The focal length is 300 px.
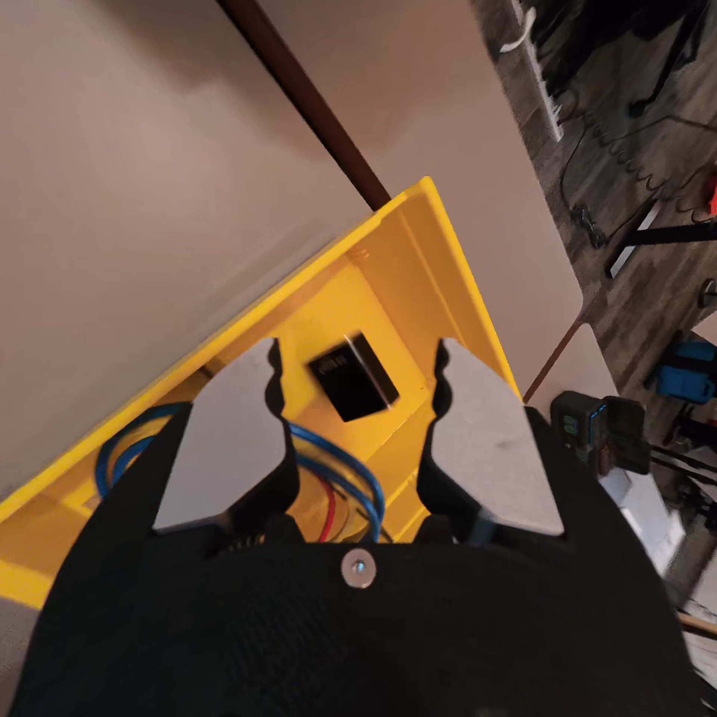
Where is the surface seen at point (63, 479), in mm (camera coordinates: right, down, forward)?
(-188, 77, 192)

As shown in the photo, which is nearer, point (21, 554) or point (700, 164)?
point (21, 554)

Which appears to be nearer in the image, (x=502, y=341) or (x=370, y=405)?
(x=370, y=405)

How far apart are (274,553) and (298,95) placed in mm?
264

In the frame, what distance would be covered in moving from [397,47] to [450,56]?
5.2 centimetres

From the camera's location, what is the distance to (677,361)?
2326mm

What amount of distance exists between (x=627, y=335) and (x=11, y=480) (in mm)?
2781

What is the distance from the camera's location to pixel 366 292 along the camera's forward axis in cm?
26.2

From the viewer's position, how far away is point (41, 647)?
45 millimetres

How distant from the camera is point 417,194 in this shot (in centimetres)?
15.4

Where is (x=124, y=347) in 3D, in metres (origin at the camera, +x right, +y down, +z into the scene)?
(-0.149, -0.007, 0.192)

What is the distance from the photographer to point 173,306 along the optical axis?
199mm

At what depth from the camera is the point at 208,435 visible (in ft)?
0.26

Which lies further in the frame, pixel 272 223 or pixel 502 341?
pixel 502 341

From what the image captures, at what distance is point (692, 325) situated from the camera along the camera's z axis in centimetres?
253.9

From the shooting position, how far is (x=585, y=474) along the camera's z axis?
0.229 feet

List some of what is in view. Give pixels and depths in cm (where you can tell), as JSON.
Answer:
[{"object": "yellow bin", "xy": [438, 248], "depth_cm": 17.4}, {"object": "blue cords", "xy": [341, 458]}, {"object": "red cord", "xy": [329, 512]}, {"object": "black switch", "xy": [354, 377], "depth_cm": 22.1}]

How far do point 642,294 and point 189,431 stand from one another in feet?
9.14
